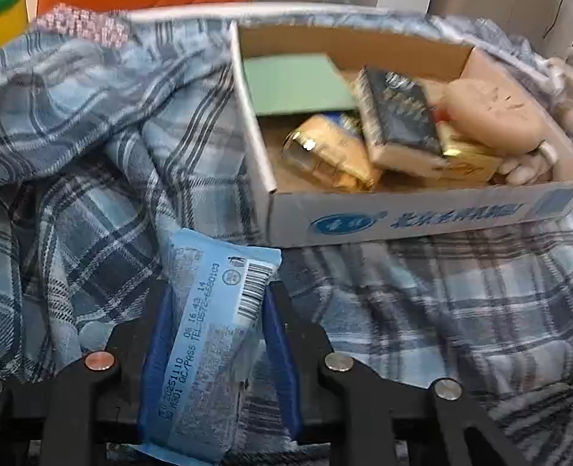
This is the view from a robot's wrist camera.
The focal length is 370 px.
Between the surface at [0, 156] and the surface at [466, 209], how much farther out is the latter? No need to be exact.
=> 7 cm
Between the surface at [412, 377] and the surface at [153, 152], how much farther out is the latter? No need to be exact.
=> 4 cm
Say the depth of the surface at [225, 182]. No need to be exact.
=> 19 cm
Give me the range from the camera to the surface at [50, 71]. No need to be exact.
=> 19 cm
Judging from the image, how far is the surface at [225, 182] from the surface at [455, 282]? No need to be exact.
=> 14 cm
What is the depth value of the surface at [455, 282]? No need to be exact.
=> 19 cm
